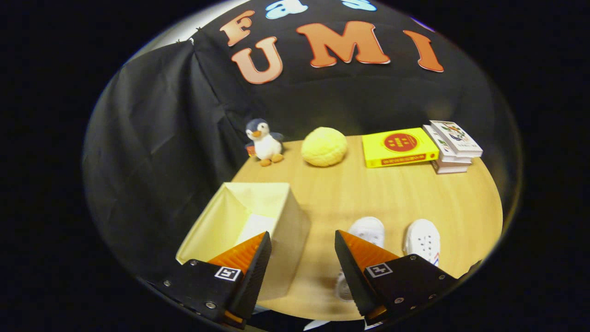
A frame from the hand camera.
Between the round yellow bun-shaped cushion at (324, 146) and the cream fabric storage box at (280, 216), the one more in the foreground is the cream fabric storage box.
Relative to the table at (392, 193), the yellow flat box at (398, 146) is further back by 6.1 centimetres.
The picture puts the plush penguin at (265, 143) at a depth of 60.4 centimetres.
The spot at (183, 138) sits 71.5 centimetres from the camera.
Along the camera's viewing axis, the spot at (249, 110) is 83.0 centimetres out.
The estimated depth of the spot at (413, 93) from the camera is 42.4 centimetres.
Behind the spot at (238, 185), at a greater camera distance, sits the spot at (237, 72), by 31.7 centimetres.
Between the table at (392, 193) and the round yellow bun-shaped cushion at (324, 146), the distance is 26.3 centimetres.
